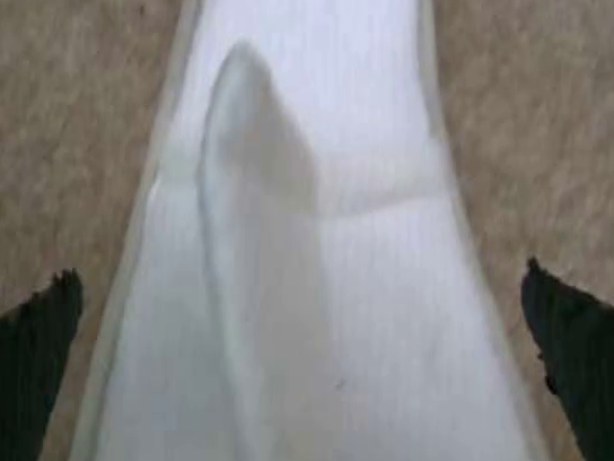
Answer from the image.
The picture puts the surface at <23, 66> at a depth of 19.4 cm.
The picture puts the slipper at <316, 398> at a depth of 14.4 cm.
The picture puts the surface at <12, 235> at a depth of 16.1 cm.
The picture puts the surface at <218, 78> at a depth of 18.8 cm.
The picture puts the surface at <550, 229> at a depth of 17.8 cm.
